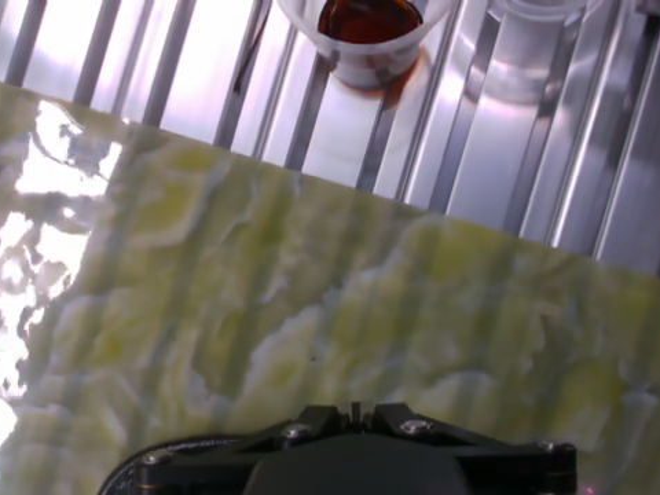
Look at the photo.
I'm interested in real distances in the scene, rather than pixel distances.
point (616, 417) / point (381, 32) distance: 22.9 cm
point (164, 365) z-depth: 33.4 cm
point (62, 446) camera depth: 34.0 cm
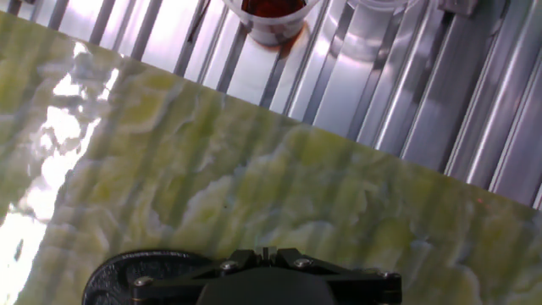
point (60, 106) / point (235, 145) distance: 15.6 cm
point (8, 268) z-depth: 33.7 cm
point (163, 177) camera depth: 33.1 cm
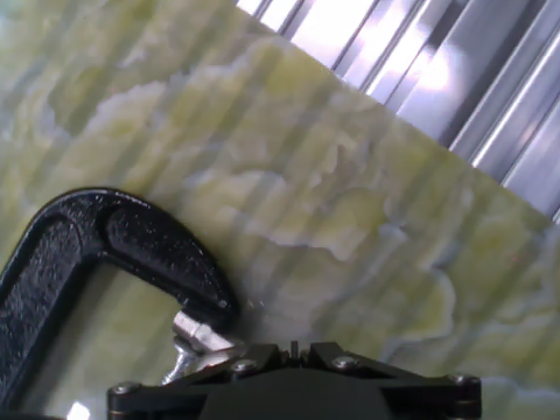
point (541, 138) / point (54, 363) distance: 33.8 cm
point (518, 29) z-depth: 32.1 cm
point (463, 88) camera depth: 32.4 cm
